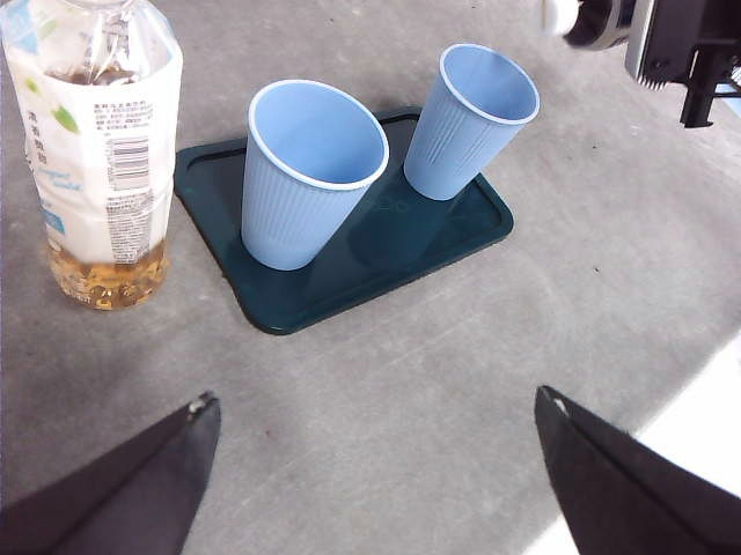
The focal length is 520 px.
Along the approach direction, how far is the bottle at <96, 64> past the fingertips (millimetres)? 101
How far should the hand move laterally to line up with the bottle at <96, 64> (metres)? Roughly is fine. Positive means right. -0.10
